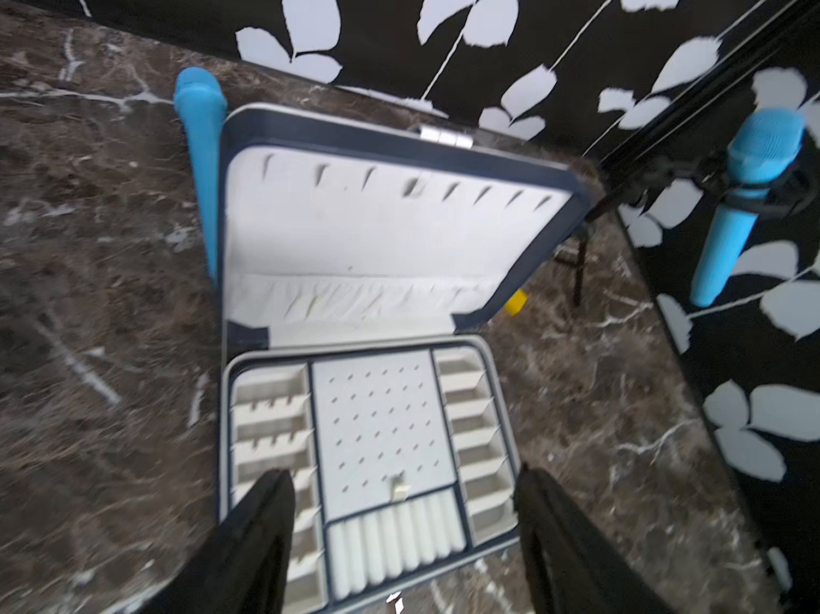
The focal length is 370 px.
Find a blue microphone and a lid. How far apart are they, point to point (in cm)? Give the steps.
Blue microphone: pixel (764, 146), depth ≈ 32.3 cm
Lid: pixel (386, 233), depth ≈ 24.6 cm
Gap in the image plane ≈ 34.1 cm
Depth gap = 32.3 − 24.6 = 7.7 cm
Straight-line distance = √(gap in the image plane² + depth gap²) = √(34.1² + 7.7²) = 35.0 cm
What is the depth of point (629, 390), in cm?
51.4
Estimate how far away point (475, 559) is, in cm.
27.2
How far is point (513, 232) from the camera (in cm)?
27.2
